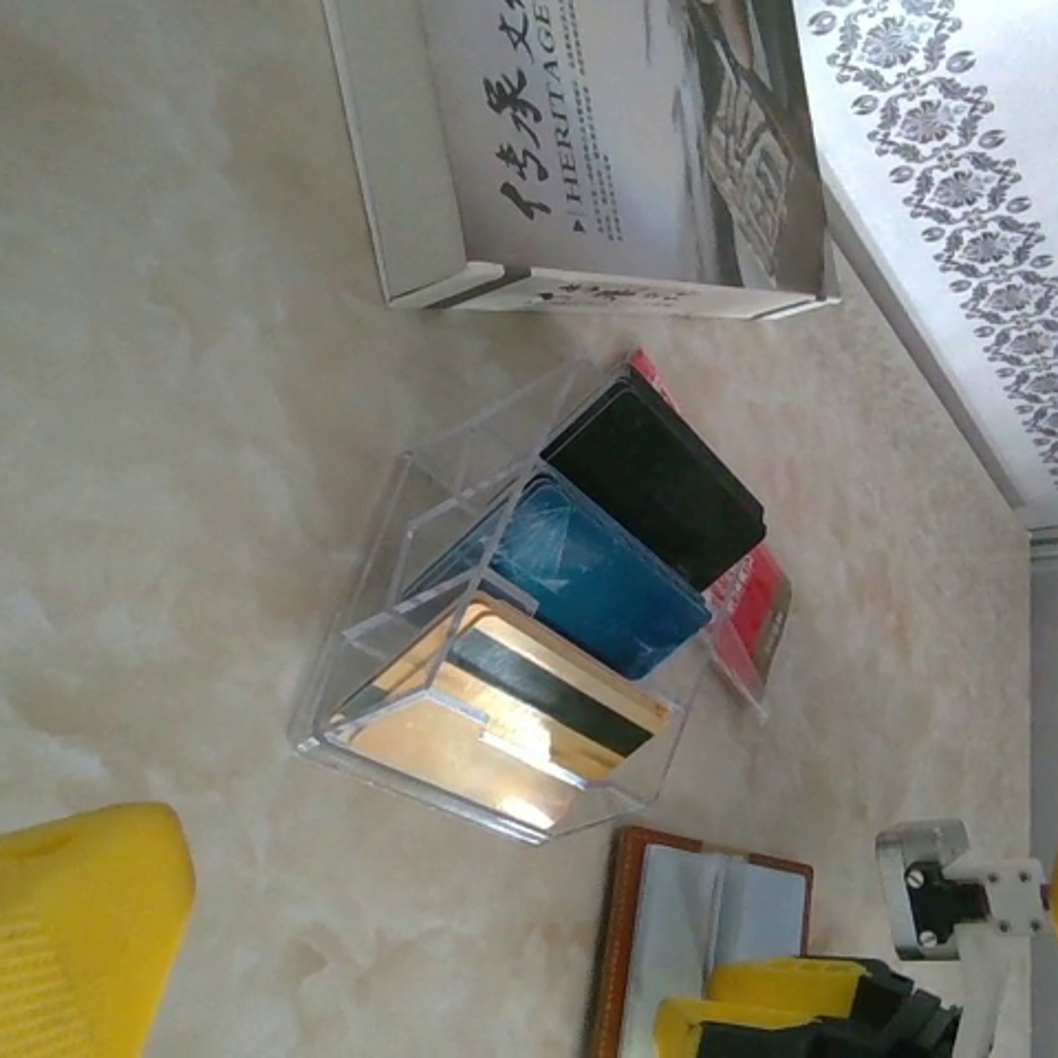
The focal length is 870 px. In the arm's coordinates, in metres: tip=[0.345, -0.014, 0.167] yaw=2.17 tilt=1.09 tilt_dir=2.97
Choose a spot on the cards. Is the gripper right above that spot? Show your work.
Cards: pixel (585, 585)
Where the gripper would land: (46, 791)
Gap right in the image ≈ 0.116 m
Gap up in the image ≈ 0.056 m
Image right, in the arm's axes = (cos(yaw), sin(yaw)) = (cos(2.17), sin(2.17)) = (-0.564, 0.826)
Image up, in the arm's axes = (-sin(yaw), cos(yaw)) = (-0.826, -0.564)
Move = gap right × image right + gap up × image up = 0.116 × (-0.564, 0.826) + 0.056 × (-0.826, -0.564) = (-0.112, 0.064) m
New position = tip + move = (0.345, -0.014) + (-0.112, 0.064) = (0.233, 0.050) m
Distance to move = √((-0.112)² + 0.064²) = 0.129 m
Lined up (within 0.02 m)? 0.129 ≥ 0.02, so no
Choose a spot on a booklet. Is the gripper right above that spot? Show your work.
Booklet: pixel (677, 931)
Where the gripper would land: (46, 791)
Gap right in the image ≈ 0.227 m
Gap up in the image ≈ -0.061 m
Image right, in the arm's axes = (cos(yaw), sin(yaw)) = (cos(2.17), sin(2.17)) = (-0.564, 0.826)
Image up, in the arm's axes = (-sin(yaw), cos(yaw)) = (-0.826, -0.564)
Move = gap right × image right + gap up × image up = 0.227 × (-0.564, 0.826) + (-0.061) × (-0.826, -0.564) = (-0.078, 0.222) m
New position = tip + move = (0.345, -0.014) + (-0.078, 0.222) = (0.267, 0.208) m
Distance to move = √((-0.078)² + 0.222²) = 0.235 m
Lined up (within 0.02 m)? 0.235 ≥ 0.02, so no
